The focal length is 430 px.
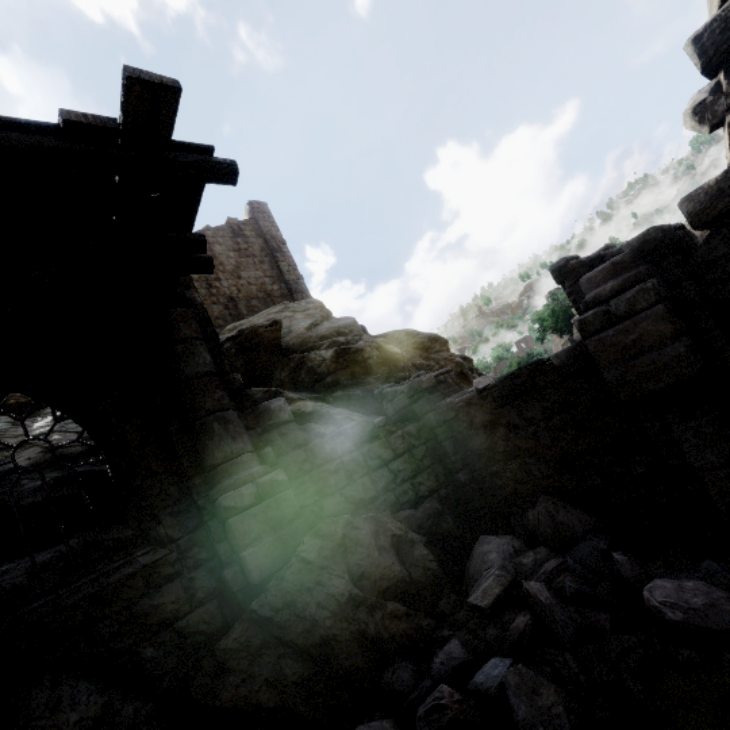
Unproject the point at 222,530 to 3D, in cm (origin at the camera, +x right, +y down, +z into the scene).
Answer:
(-202, 237, 612)

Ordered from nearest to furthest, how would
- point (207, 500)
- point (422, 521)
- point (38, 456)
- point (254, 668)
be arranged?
point (254, 668) → point (207, 500) → point (422, 521) → point (38, 456)

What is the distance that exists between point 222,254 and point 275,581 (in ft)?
75.2

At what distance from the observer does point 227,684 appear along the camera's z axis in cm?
525

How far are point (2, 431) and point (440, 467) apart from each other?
31.0ft

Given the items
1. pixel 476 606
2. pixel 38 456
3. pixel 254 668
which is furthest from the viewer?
pixel 38 456

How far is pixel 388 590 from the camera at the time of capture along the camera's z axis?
18.6ft

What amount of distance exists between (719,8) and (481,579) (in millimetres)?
7091

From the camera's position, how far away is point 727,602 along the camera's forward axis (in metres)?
3.75

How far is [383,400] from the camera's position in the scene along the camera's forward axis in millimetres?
9984

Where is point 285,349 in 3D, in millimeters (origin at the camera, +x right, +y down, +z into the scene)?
(-3156, -596, 17510)

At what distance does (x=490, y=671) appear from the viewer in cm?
381

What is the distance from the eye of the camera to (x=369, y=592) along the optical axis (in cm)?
553

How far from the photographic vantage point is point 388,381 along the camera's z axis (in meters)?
14.1

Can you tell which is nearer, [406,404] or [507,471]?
[507,471]

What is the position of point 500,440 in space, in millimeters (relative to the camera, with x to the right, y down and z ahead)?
(2562, 1420, 8026)

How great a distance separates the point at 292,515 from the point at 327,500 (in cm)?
122

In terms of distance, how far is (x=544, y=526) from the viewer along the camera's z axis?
695 centimetres

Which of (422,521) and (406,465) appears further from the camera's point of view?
(406,465)

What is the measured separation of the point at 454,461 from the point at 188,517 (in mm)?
5075

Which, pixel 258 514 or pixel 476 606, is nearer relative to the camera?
pixel 476 606

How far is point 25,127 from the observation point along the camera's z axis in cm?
326

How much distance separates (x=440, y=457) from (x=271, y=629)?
4.65 meters
